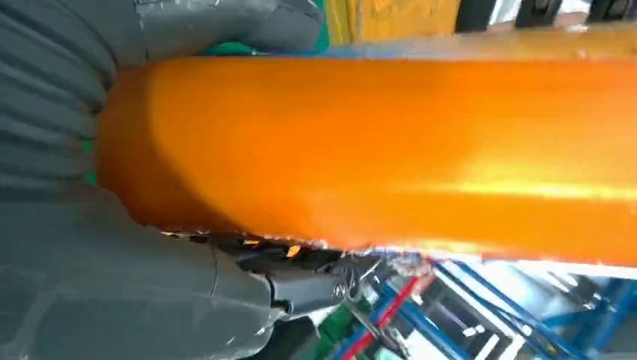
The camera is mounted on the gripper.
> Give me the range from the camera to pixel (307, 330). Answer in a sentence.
The depth is 0.893 m.
